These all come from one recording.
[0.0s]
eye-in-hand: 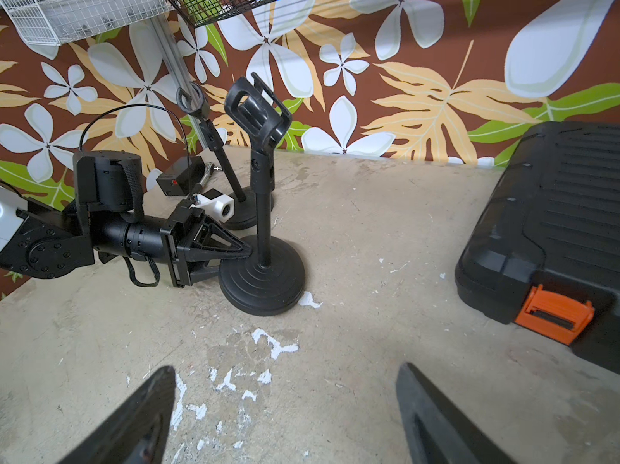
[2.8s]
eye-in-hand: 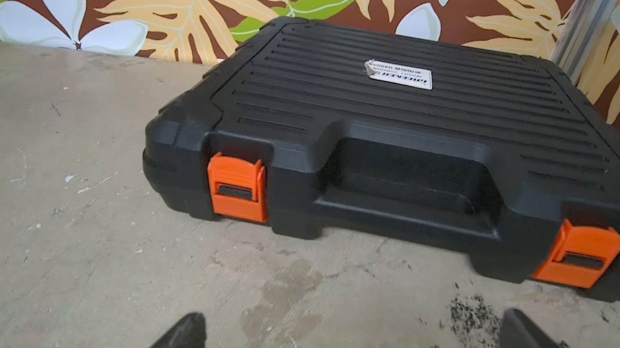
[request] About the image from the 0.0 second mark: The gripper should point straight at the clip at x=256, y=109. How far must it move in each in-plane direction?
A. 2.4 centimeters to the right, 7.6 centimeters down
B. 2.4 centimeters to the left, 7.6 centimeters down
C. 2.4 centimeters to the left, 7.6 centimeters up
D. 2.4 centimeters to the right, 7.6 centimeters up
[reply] C. 2.4 centimeters to the left, 7.6 centimeters up
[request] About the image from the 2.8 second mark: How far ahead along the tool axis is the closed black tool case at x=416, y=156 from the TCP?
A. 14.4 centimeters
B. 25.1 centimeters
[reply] A. 14.4 centimeters
